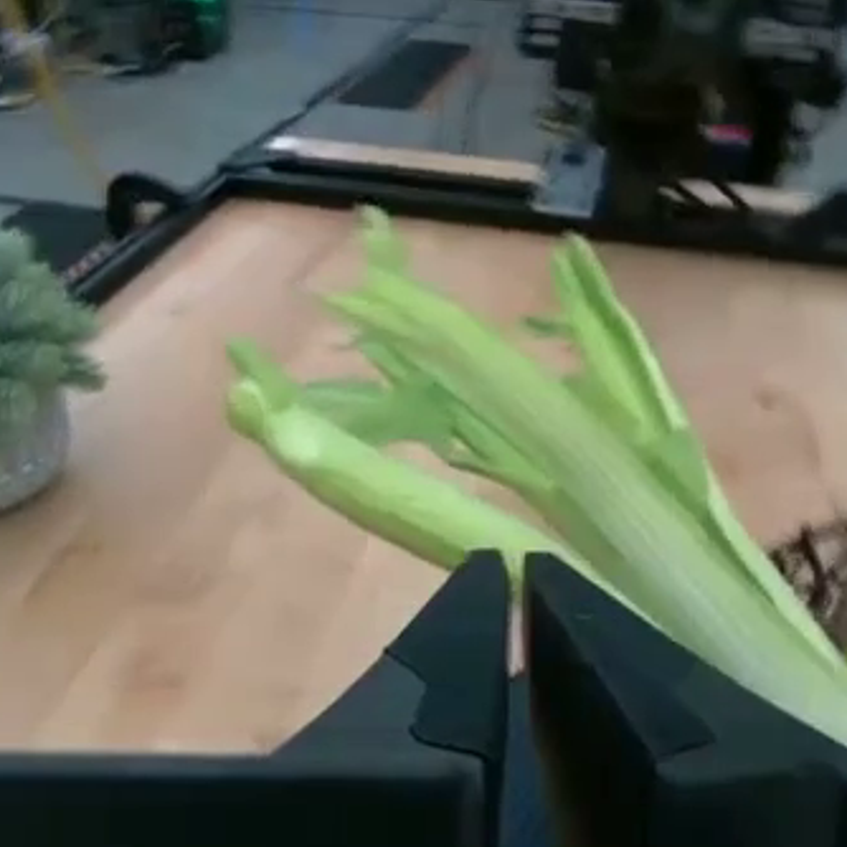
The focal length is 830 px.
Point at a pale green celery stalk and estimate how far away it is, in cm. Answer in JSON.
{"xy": [668, 571], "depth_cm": 18.4}
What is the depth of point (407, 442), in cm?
21.0
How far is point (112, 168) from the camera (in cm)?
323.5
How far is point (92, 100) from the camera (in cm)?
393.6
